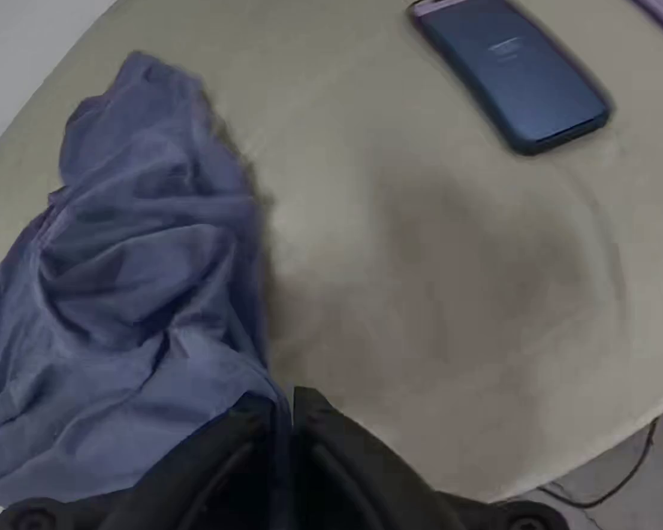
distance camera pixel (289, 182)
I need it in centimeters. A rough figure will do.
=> In this image, the depth of pixel (289, 182) is roughly 20 centimetres.
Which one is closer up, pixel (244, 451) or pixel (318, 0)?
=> Comparing pixel (244, 451) with pixel (318, 0), the nearer to the camera is pixel (244, 451).
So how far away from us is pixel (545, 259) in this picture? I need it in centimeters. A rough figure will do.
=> The camera's distance to pixel (545, 259) comes out to 14 centimetres.
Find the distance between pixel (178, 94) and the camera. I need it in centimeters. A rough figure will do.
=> Pixel (178, 94) sits 26 centimetres from the camera.
